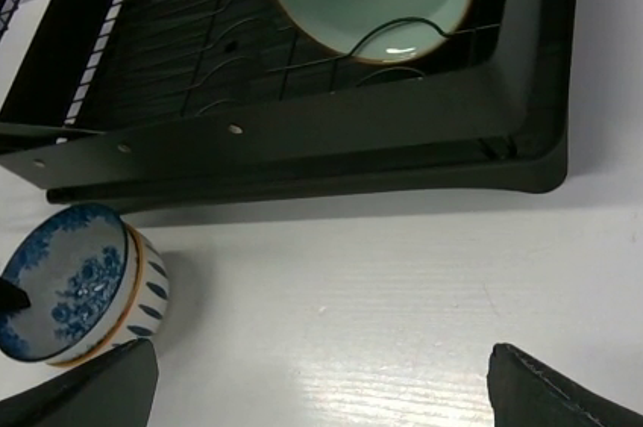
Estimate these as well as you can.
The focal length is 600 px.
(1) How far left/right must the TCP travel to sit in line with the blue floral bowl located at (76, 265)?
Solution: 199mm left.
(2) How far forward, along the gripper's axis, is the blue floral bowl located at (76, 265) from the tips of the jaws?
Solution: 220mm.
